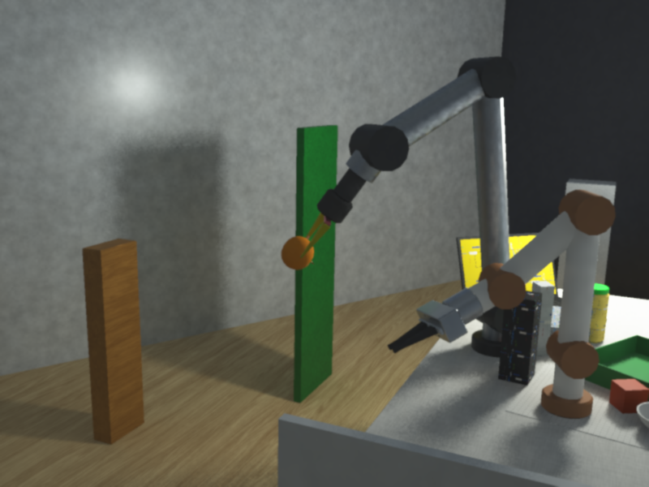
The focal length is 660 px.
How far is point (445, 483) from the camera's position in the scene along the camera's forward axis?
2.882ft

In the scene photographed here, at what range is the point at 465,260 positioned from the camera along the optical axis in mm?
2117

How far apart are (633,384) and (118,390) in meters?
1.939

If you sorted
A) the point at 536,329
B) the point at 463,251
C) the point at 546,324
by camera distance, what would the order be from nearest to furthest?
the point at 536,329 < the point at 546,324 < the point at 463,251

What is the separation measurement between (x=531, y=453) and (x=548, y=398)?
187 mm

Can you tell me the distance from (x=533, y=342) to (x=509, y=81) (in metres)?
0.607

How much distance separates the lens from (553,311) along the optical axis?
1855mm

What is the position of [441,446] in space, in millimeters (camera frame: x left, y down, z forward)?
(-224, 387, 1269)

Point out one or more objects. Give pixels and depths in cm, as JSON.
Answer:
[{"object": "box", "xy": [520, 340], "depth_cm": 152.8}, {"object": "cube", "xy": [627, 395], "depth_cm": 140.4}]

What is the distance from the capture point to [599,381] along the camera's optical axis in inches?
60.85

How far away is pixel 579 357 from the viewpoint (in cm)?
136.0

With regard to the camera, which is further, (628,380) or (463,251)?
(463,251)

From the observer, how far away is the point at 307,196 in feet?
9.355

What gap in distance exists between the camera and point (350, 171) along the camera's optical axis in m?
1.438

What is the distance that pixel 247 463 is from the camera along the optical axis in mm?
2529

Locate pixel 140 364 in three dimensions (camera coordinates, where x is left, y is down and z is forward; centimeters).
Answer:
(76.3, 50.4, 275.4)

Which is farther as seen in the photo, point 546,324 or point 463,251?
point 463,251

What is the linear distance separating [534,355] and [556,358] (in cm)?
17.7
